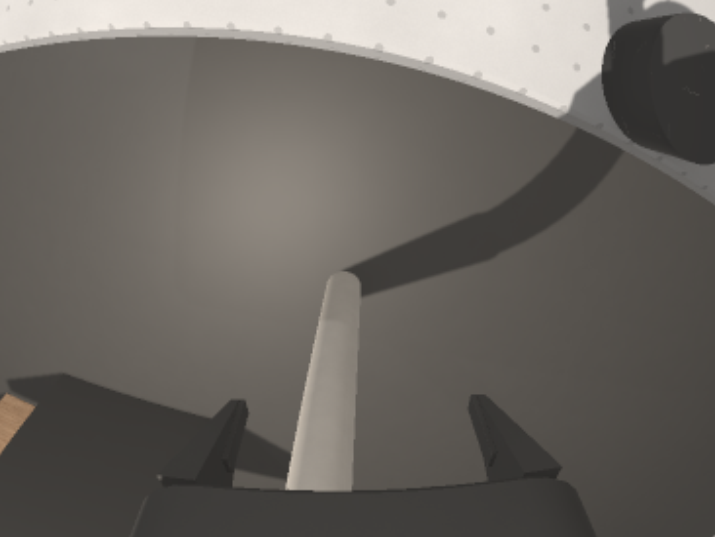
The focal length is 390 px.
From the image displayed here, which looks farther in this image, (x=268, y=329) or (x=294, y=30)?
(x=268, y=329)

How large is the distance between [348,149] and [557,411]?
1.126 m

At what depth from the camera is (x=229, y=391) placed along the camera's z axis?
3.911 feet

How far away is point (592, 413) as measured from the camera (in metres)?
1.209

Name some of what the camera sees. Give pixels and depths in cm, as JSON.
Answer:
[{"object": "cap", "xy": [676, 86], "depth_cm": 7.9}]

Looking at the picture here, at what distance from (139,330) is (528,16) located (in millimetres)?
1290

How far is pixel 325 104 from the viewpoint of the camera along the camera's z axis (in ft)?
2.749

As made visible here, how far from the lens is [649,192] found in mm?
873

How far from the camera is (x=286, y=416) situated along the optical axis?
122.9 cm

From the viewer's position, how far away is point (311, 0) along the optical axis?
10.1cm

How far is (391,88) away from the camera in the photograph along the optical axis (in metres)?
0.819

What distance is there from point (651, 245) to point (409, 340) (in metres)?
0.806

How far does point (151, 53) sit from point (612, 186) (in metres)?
1.236

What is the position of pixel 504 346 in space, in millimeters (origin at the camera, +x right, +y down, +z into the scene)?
(444, 229, 1090)

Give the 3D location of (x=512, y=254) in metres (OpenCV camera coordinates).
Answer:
(0.410, -0.041, 0.972)

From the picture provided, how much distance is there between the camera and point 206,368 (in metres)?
1.155
